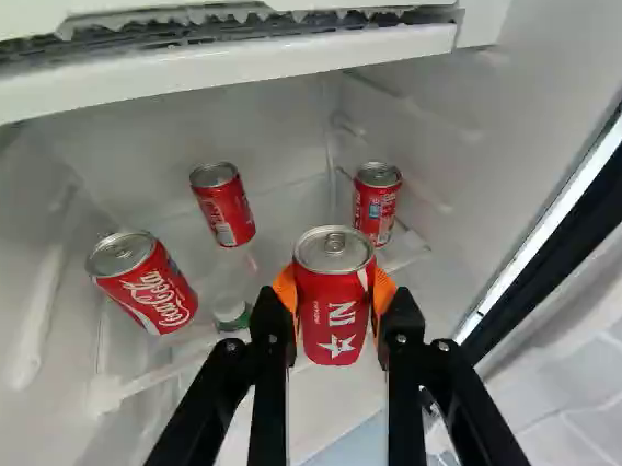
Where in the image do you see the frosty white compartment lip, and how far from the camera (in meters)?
(248,65), 0.137 meters

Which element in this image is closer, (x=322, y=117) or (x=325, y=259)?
(x=325, y=259)

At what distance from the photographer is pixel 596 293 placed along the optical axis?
0.147 m

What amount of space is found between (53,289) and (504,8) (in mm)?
425

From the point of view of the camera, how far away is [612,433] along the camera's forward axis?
0.162 m

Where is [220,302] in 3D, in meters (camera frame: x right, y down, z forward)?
(-0.114, 0.089, 0.344)

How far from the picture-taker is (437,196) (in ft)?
0.964

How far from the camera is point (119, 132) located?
0.360m

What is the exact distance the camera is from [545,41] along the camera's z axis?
0.158 m

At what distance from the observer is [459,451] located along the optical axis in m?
0.094

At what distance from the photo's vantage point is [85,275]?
0.304 m

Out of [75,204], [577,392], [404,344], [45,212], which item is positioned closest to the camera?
[404,344]

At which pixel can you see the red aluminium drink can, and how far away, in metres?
(334, 302), 0.161 metres

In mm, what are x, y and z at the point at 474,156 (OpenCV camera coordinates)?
(155, -72, 235)

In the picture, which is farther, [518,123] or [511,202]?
[511,202]

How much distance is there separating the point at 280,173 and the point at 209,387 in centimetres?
40.8

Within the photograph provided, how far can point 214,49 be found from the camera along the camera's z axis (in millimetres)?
127

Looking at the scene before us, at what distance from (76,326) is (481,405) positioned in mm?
331
